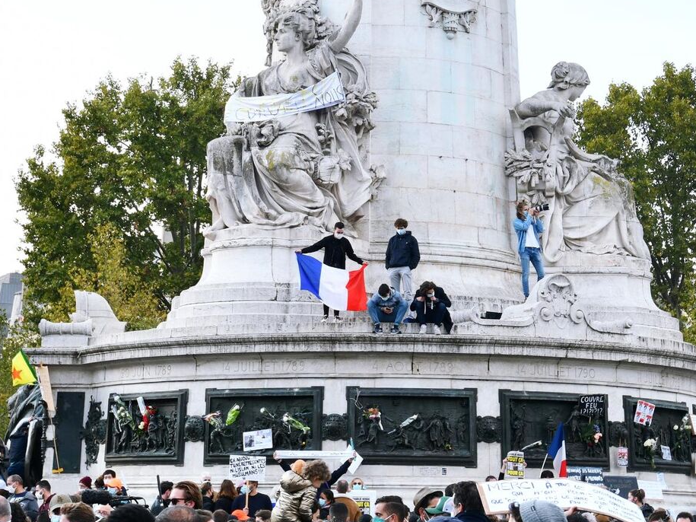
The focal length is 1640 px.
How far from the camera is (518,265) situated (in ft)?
98.3

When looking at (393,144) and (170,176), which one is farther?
(170,176)

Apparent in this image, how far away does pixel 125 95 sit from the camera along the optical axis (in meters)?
56.4

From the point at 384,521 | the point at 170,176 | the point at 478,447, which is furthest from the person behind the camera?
the point at 170,176

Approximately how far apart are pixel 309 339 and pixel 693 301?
28.9 metres

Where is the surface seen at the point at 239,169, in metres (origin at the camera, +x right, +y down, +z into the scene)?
(-1.88, -1.60, 28.76)

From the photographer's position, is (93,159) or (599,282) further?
(93,159)

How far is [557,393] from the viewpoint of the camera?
26700 mm

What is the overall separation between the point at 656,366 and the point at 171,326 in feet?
27.2

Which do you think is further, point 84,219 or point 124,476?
point 84,219

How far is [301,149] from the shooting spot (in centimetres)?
2843

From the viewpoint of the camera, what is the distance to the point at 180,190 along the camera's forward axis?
179 feet

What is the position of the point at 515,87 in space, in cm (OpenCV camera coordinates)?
(322, -334, 3152)

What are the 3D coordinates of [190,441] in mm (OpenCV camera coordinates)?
(-2526, 2901, 26556)

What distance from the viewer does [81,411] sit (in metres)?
28.5

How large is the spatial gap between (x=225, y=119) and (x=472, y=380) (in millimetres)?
6597

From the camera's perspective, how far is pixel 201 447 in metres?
26.6

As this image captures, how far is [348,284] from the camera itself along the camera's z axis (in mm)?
26380

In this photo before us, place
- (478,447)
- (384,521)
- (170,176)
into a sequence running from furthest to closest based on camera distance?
(170,176) > (478,447) > (384,521)

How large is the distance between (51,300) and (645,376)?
102 feet

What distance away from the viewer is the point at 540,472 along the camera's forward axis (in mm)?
25522

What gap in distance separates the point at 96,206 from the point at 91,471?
28.1m

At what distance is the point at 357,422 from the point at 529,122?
7.81 meters
